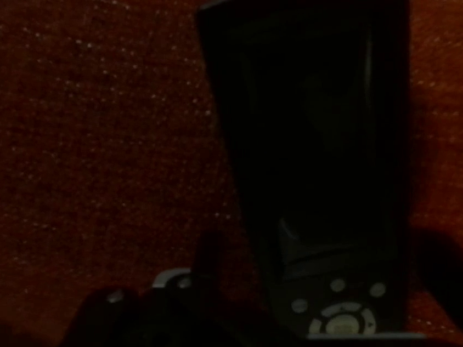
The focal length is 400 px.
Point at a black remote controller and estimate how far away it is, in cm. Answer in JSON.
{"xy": [308, 62], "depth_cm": 11.1}
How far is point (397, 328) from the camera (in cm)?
14.7
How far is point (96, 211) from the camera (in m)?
0.17
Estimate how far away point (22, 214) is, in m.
0.17
